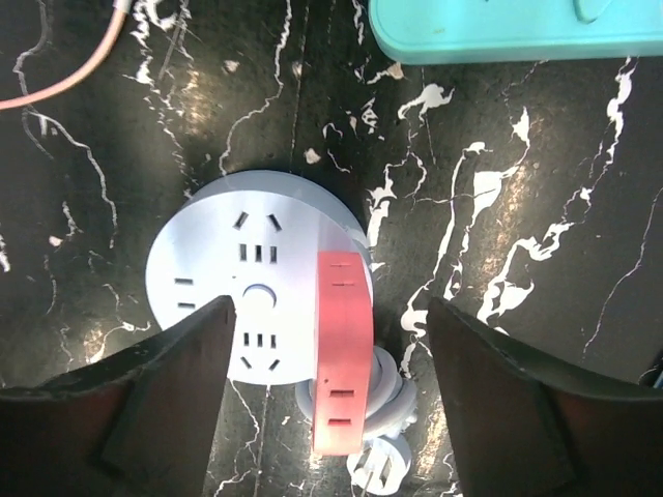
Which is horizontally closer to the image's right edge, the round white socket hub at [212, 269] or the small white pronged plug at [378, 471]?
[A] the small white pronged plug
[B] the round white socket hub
A

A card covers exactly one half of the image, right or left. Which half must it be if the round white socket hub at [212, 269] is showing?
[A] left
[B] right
B

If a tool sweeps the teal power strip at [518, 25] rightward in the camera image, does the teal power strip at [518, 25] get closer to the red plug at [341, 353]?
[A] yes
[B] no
B

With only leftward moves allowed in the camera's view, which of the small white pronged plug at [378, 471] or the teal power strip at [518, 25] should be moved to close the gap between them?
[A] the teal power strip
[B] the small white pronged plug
A

